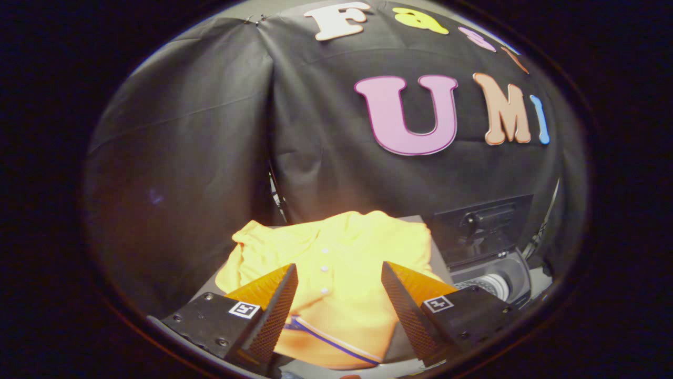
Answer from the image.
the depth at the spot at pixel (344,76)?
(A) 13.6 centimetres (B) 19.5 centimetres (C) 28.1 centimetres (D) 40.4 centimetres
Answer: (D) 40.4 centimetres
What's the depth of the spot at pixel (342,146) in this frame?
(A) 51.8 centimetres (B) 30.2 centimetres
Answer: (A) 51.8 centimetres
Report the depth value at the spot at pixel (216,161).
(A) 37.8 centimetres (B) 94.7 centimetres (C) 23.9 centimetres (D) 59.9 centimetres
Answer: (A) 37.8 centimetres
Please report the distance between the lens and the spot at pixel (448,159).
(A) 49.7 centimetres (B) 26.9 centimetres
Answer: (A) 49.7 centimetres
